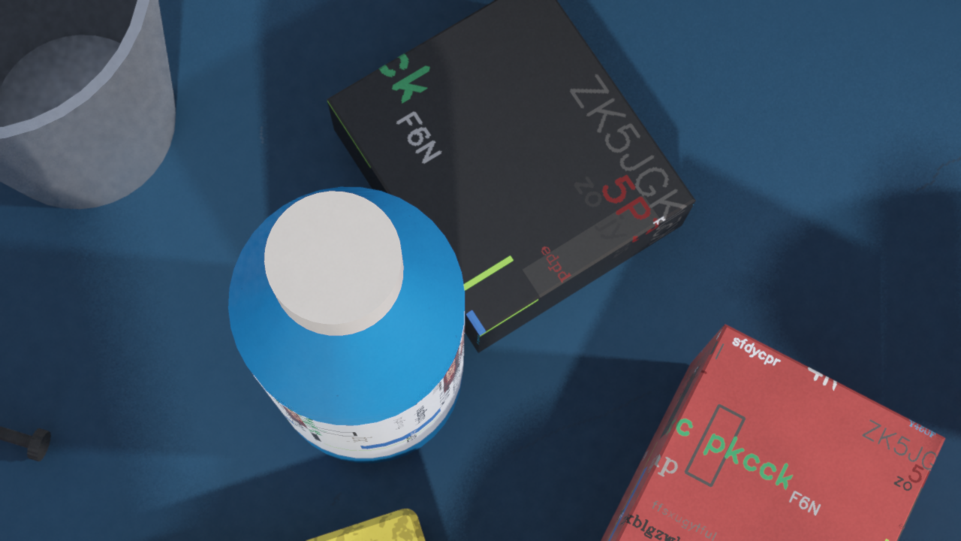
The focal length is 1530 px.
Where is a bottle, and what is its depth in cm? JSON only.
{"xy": [352, 321], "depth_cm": 33.1}
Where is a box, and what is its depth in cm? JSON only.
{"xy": [513, 158], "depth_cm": 46.0}
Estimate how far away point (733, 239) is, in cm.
48.7
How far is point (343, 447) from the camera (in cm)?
43.2
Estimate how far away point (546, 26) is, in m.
0.470
